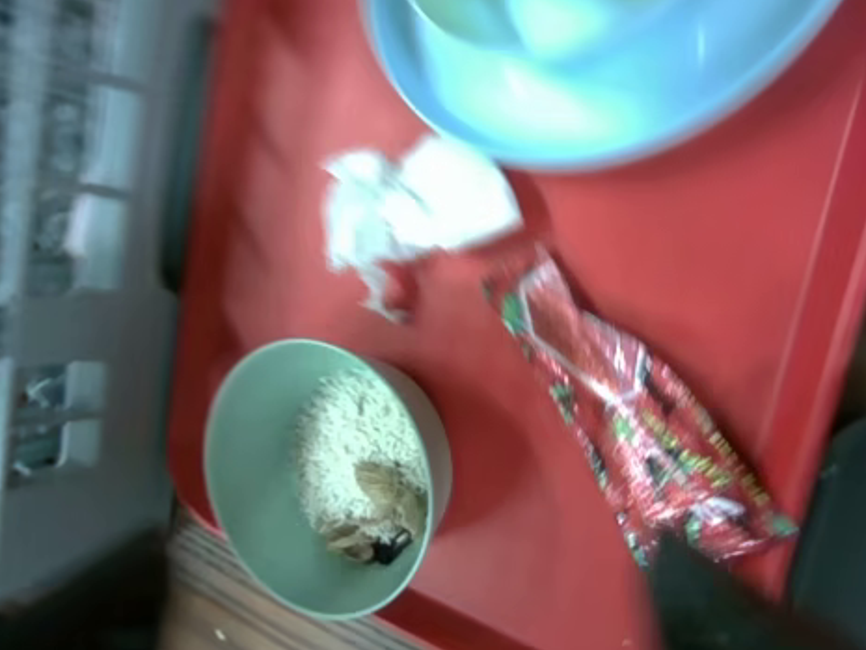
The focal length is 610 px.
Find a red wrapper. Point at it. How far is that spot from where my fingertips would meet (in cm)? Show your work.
Where the fingertips would meet: at (408, 546), depth ≈ 9.5 cm
Red wrapper: at (678, 485), depth ≈ 22.0 cm
Forward = object depth - fingertip depth = 22.0 - 9.5 = 12.5 cm
Right of the fingertips ≈ 9.9 cm
Down from the fingertips ≈ 2.4 cm
Total distance = √(forward² + right² + down²) = √(12.5² + 9.9² + 2.4²) = 16.1 cm
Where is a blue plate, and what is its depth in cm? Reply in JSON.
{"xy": [554, 118], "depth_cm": 24.1}
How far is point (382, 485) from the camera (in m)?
0.271
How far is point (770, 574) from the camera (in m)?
0.206
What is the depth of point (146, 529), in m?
0.364
